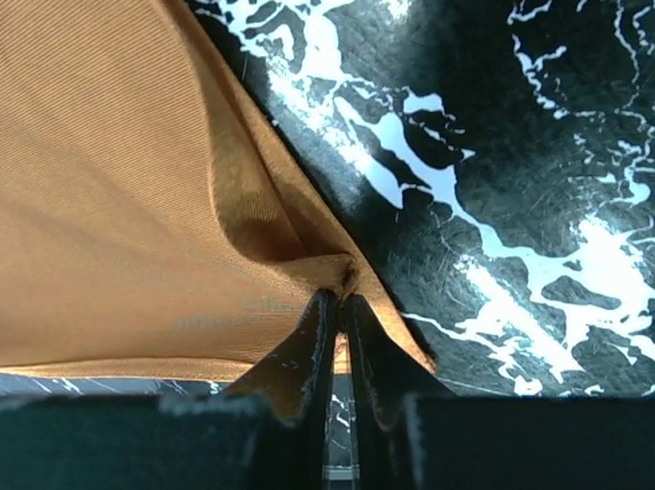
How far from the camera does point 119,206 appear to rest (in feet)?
0.52

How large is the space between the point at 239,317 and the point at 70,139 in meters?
0.08

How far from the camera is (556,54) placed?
84 mm

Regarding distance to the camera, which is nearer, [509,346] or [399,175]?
[399,175]

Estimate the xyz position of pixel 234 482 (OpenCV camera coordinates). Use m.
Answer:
(-0.006, 0.014, 0.032)

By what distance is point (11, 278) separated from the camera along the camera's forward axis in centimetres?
22.8

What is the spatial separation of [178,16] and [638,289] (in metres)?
0.11

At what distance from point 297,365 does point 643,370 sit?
0.333 feet

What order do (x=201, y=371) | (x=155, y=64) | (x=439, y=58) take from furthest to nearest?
(x=201, y=371)
(x=155, y=64)
(x=439, y=58)

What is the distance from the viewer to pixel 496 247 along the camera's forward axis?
0.12m

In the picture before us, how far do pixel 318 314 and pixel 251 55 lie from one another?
0.06 m

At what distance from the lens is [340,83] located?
10.2 centimetres

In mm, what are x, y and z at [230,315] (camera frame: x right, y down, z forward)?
(-34, 25, 188)

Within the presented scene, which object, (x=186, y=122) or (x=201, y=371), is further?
(x=201, y=371)

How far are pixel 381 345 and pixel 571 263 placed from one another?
0.05 m

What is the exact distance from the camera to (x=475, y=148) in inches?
4.05

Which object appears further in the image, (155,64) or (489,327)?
(489,327)

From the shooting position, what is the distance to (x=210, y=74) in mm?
109

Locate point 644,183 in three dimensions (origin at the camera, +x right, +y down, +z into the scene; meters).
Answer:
(0.060, -0.012, 0.095)

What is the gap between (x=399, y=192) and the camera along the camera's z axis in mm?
119

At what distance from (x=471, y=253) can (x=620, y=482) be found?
0.10 meters

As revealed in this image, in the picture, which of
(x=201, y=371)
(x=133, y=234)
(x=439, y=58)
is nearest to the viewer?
(x=439, y=58)

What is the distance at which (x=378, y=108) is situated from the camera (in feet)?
0.34
